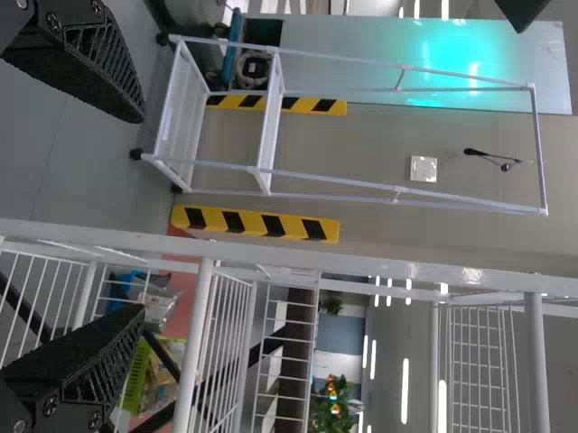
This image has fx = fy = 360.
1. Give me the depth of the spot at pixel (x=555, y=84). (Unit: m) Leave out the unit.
1.71
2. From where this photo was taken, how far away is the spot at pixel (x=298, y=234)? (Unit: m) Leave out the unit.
1.61
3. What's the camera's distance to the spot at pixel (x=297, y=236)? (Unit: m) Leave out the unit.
1.61
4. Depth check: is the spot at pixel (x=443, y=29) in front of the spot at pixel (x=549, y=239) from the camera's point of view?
No.
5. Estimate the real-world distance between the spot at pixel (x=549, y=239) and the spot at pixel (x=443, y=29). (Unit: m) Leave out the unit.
1.19
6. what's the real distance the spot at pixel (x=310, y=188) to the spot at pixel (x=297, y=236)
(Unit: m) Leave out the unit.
0.23
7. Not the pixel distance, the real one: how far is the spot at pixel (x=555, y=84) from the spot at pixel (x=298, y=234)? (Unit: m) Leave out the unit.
1.45
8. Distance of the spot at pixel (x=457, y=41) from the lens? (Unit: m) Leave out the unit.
1.84
